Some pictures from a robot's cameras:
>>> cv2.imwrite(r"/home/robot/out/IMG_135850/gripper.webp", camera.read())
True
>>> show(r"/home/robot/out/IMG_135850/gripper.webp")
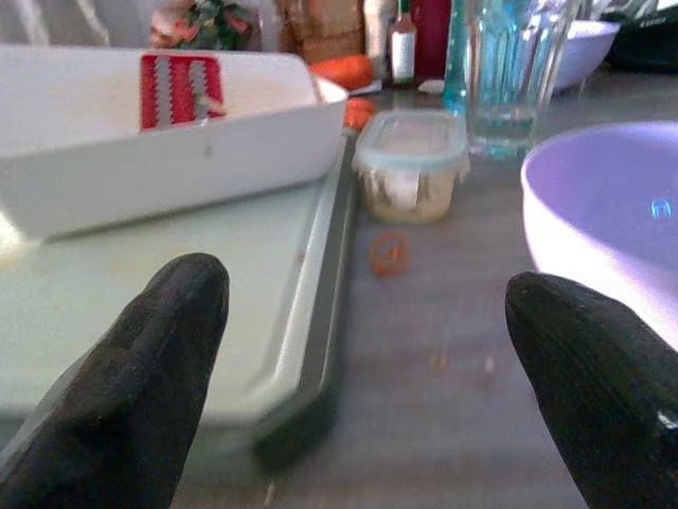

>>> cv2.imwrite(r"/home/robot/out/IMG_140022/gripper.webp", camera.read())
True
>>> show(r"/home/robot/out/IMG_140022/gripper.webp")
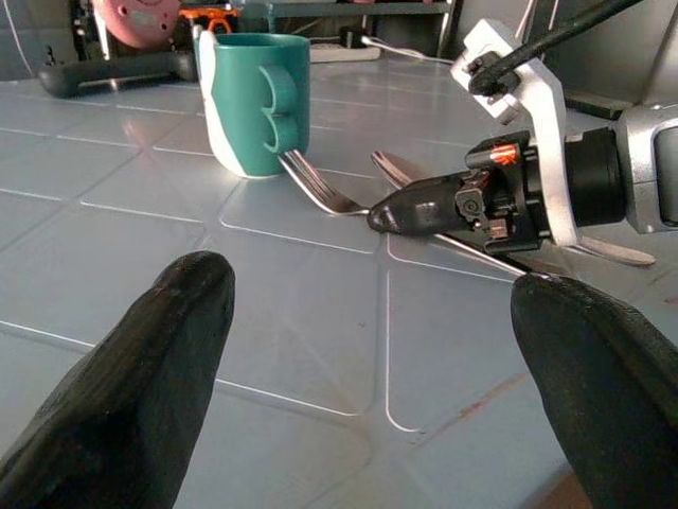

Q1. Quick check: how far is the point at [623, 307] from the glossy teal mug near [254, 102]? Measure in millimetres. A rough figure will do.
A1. Approx. 264 mm.

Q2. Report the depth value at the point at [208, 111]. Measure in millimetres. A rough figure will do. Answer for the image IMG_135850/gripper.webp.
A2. Approx. 274 mm.

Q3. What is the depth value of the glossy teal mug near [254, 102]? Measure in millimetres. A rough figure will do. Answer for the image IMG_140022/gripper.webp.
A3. Approx. 289 mm.

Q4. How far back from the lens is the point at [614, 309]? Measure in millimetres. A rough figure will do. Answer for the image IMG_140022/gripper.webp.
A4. Approx. 76 mm.

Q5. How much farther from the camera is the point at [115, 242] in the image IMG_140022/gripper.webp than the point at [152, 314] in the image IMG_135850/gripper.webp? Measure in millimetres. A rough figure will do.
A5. 177 mm.

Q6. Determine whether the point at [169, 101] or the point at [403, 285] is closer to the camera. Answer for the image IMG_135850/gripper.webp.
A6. The point at [403, 285].

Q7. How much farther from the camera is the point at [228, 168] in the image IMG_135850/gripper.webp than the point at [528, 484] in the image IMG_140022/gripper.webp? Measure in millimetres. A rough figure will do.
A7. 102 mm.

